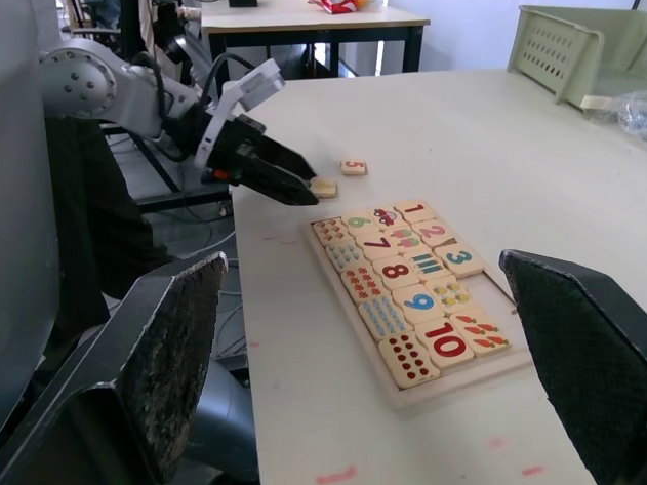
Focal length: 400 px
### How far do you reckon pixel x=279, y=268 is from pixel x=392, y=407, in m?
About 0.146 m.

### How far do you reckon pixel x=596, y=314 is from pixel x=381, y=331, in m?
About 0.207 m.

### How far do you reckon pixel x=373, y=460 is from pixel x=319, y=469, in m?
About 0.029 m.

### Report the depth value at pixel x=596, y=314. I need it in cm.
Depth: 6.7 cm.

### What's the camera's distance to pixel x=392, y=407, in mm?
I'd estimate 230 mm.

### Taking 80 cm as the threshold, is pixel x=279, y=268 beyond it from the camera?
No.

